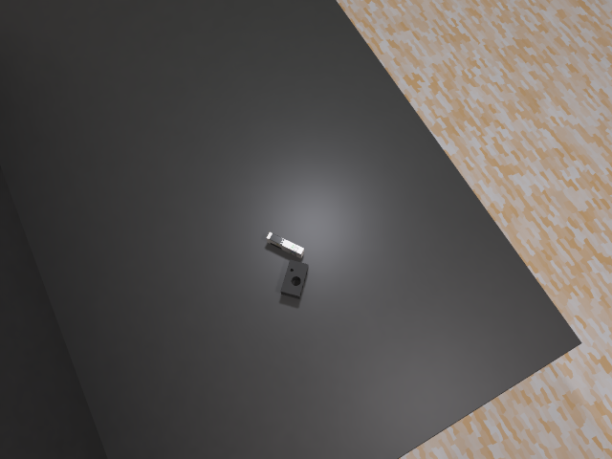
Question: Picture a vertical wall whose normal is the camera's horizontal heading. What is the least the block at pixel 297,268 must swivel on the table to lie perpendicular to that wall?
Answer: Approximately 14 degrees

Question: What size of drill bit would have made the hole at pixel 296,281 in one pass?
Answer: Approximately 2.3cm

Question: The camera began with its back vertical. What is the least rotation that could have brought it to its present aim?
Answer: Approximately 72 degrees

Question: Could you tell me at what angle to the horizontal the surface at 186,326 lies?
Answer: Approximately 0 degrees

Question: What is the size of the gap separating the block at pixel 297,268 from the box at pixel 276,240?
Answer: Approximately 1.8cm

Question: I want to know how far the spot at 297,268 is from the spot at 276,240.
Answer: Approximately 8.6cm

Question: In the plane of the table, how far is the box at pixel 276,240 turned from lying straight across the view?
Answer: Approximately 26 degrees

